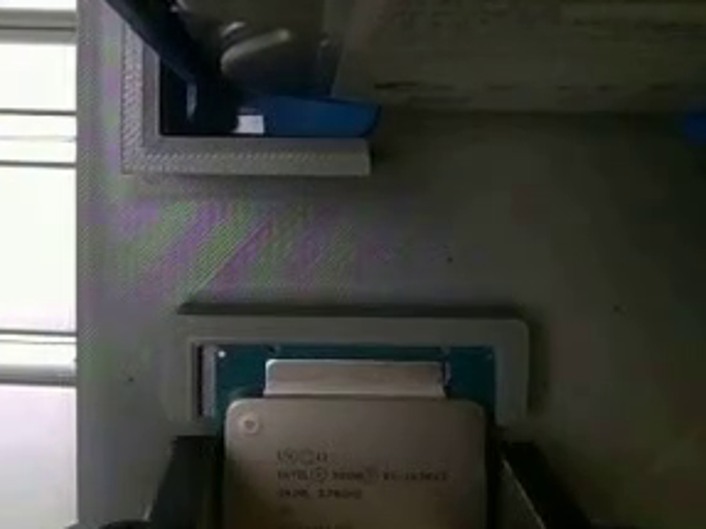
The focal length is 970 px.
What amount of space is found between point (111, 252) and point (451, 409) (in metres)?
0.06

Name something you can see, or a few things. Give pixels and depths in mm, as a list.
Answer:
- cpu [355,508]: 155 mm

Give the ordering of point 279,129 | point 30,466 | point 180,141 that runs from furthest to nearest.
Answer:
point 30,466
point 279,129
point 180,141

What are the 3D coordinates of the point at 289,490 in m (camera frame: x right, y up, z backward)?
(-0.010, -0.035, -0.154)

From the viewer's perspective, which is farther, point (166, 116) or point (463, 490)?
point (463, 490)

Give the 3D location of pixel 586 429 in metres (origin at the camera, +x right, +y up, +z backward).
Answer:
(0.039, -0.028, -0.171)

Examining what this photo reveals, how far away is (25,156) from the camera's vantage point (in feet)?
0.55

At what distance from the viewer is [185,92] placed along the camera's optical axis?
133mm

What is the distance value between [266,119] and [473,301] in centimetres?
4.7

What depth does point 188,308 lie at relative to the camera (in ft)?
0.53

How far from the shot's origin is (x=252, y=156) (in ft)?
0.41

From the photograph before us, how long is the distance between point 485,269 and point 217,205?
0.05m

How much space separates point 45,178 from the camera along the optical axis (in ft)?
0.55

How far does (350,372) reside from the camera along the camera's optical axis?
0.16 m

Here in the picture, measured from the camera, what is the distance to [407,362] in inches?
6.24

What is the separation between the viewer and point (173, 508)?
0.13 meters

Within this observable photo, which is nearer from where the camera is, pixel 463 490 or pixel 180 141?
pixel 180 141
